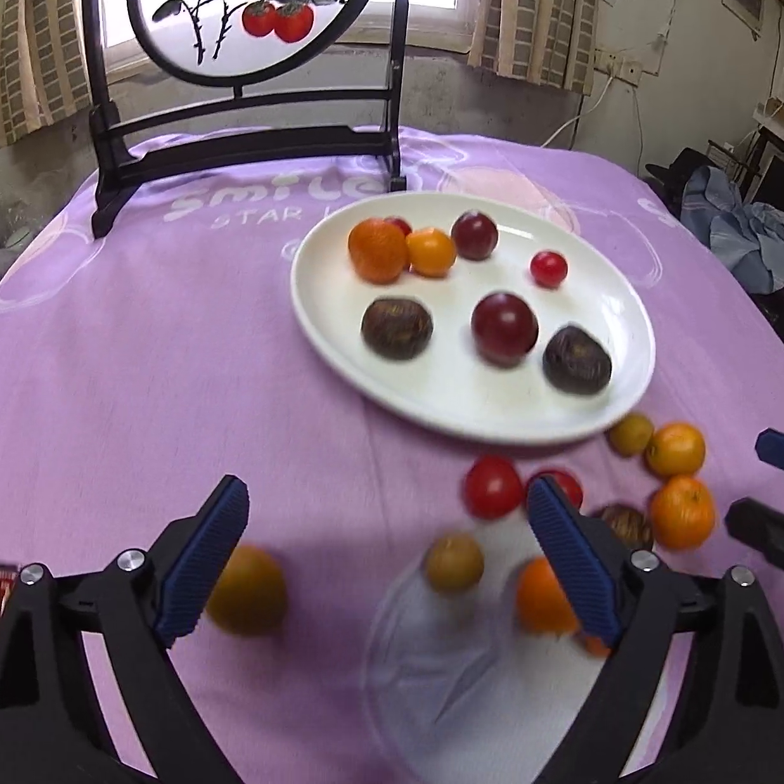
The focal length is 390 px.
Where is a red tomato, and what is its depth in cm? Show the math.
Position in the image: (493, 487)
Edge pixels: (465, 501), (517, 472)
Apparent size = √((517 − 465)² + (501 − 472)²) = 60 px
Physical size ≈ 2.7 cm
Depth = focal length × physical size ÷ apparent size = 390 × 2.7 ÷ 60 = 17.6 cm
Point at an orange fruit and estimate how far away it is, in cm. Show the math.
Position in the image: (377, 247)
Edge pixels: (350, 256), (405, 245)
Apparent size = √((405 − 350)² + (256 − 245)²) = 56 px
Physical size ≈ 3.8 cm
Depth = focal length × physical size ÷ apparent size = 390 × 3.8 ÷ 56 = 26.5 cm
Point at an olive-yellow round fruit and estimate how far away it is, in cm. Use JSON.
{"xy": [246, 602], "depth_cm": 12.3}
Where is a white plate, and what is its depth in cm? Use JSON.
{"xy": [447, 390], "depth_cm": 21.6}
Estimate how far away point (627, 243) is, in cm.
35.3
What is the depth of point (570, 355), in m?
0.21
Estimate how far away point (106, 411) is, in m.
0.20
